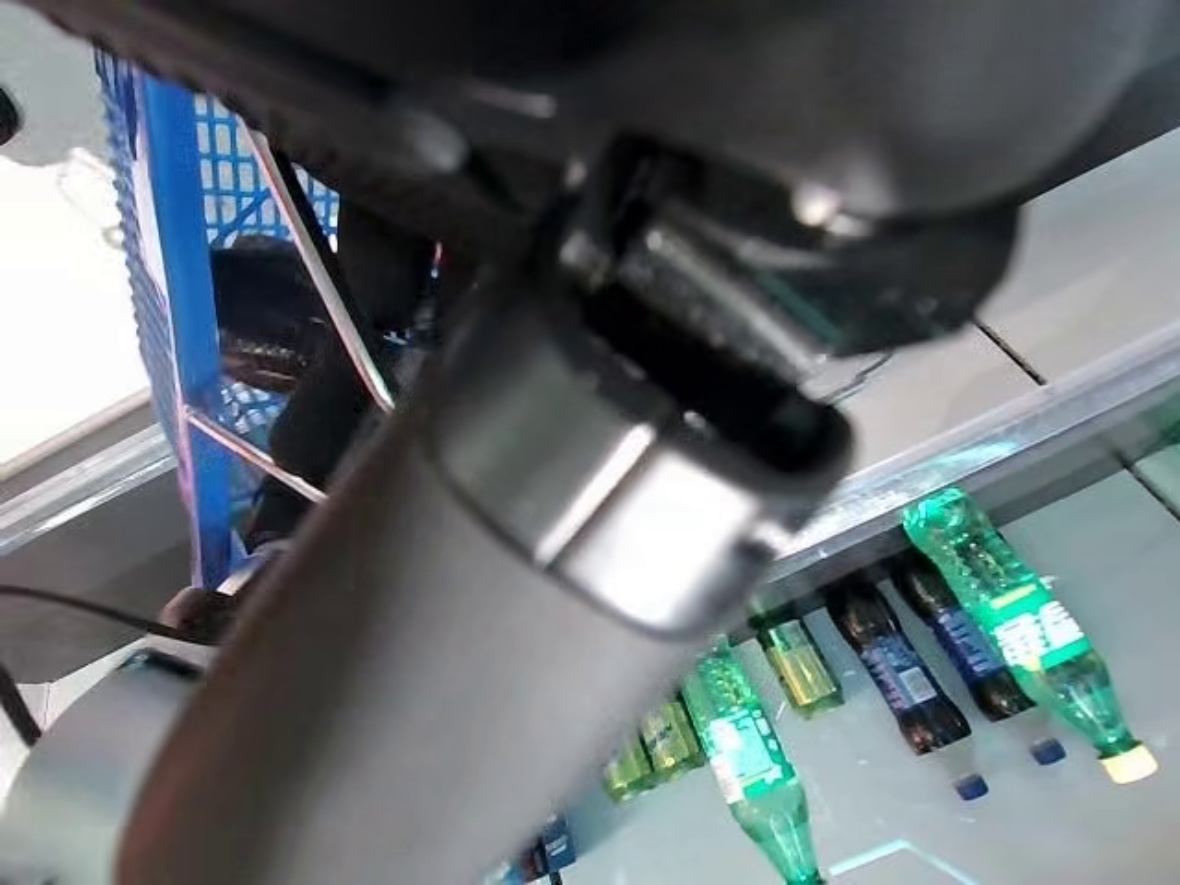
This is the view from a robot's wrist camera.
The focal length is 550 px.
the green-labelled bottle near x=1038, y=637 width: 5.5 centimetres.
